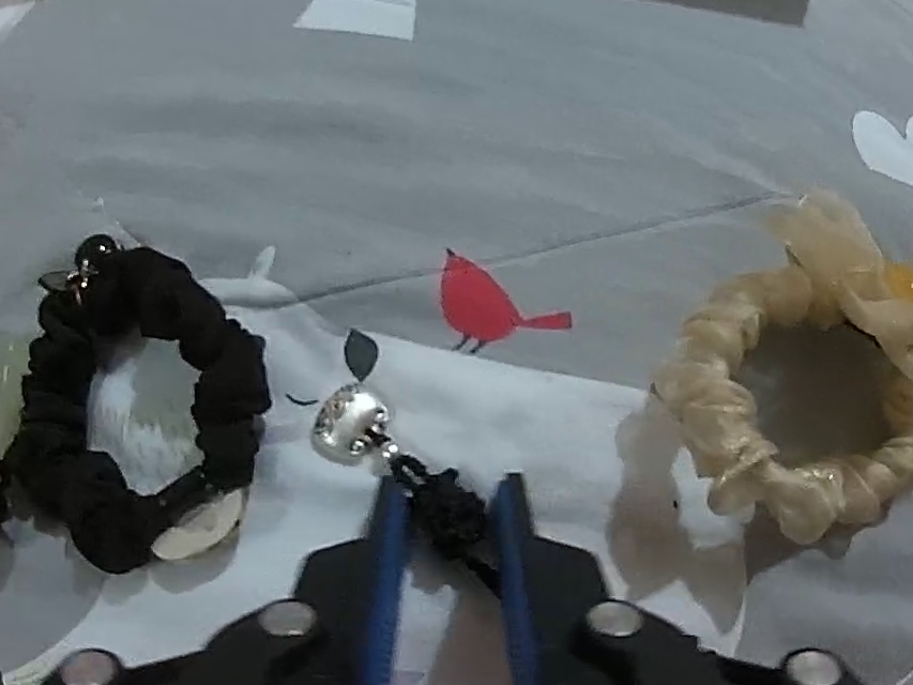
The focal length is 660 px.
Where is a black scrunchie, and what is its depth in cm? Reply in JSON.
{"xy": [137, 288], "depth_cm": 13.1}
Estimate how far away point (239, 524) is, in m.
0.12
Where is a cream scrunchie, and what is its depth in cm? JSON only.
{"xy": [839, 278], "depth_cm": 12.1}
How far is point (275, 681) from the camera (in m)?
0.07
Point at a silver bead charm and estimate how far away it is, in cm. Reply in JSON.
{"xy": [351, 423], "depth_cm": 13.3}
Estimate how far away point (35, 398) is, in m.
0.12
